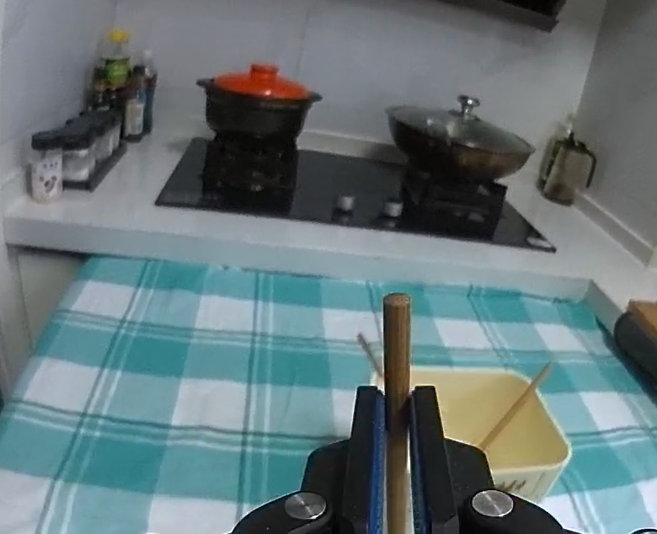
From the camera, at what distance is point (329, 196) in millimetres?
1005

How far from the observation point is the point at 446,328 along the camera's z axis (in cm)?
75.9

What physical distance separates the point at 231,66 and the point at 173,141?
0.230 metres

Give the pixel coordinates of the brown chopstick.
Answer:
(395, 352)

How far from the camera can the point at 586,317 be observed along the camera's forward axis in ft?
2.813

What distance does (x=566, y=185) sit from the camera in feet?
4.187

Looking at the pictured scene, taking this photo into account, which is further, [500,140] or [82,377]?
[500,140]

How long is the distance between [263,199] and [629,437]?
28.06 inches

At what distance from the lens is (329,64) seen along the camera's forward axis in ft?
4.017

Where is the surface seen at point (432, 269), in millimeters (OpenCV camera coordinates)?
(169, 5, 836)

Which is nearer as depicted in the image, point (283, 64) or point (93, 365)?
point (93, 365)

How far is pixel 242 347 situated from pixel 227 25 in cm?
86.1

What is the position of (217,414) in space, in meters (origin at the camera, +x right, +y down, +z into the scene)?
(-0.122, 0.158, 0.538)

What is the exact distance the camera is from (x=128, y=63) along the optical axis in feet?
3.498

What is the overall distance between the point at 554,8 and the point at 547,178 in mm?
474

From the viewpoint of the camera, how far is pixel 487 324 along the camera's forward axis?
30.81 inches

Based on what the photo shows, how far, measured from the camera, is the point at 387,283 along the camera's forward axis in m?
0.832

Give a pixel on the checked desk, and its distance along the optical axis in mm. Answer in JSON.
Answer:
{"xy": [159, 352], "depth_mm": 610}

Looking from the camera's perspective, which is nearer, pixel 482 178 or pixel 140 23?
pixel 482 178
